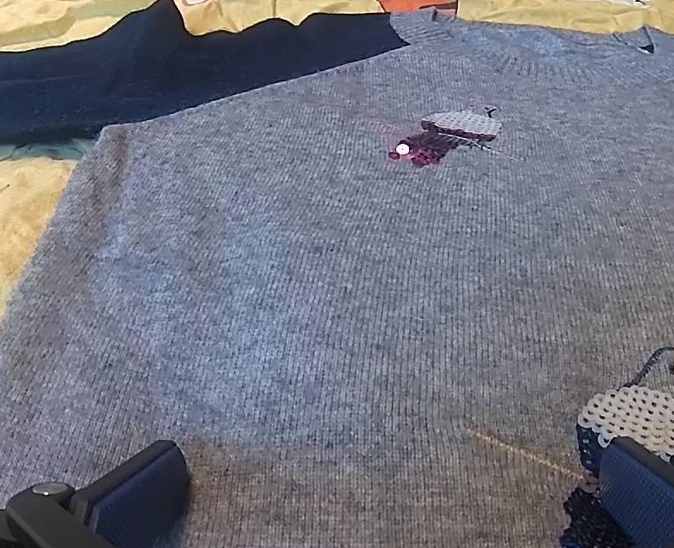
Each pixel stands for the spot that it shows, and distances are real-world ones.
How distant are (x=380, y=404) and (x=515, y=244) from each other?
0.08m

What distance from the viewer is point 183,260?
0.657ft

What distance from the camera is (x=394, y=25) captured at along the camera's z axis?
38.3cm

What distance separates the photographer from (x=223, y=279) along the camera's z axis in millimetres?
193

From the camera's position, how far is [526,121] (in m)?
0.28

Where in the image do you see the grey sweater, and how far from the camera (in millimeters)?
(402, 273), 192 millimeters

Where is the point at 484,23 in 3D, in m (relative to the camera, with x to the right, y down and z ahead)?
(0.096, -0.169, 0.400)

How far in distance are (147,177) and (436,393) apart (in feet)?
0.47

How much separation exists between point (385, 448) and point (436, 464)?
12mm

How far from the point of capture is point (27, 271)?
192 millimetres

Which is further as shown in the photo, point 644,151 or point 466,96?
point 466,96

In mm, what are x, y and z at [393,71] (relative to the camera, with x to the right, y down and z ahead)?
(28, -107, 329)

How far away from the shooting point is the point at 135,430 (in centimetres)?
15.1

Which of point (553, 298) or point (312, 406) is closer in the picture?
point (312, 406)

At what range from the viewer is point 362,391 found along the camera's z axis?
0.519 feet

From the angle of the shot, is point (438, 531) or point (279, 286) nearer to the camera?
point (438, 531)

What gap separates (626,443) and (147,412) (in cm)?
11.3

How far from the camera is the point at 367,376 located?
0.16 meters
